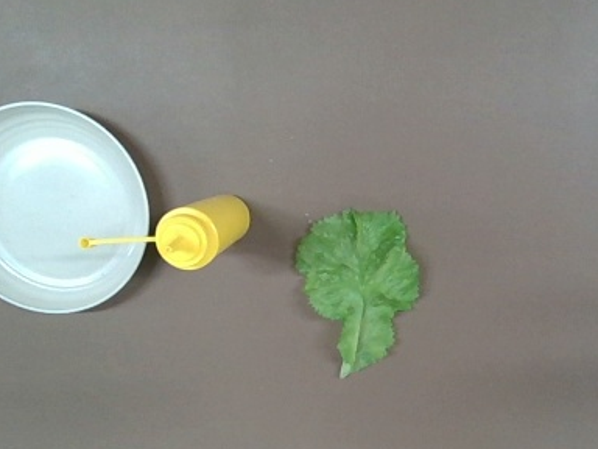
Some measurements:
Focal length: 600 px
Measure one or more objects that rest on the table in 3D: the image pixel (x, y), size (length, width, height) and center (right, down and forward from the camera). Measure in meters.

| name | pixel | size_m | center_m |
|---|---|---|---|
| yellow squeeze bottle | [190, 236] | [0.099, 0.045, 0.155] | [-0.095, 0.009, 0.531] |
| green lettuce leaf | [358, 270] | [0.150, 0.108, 0.021] | [0.065, 0.060, 0.586] |

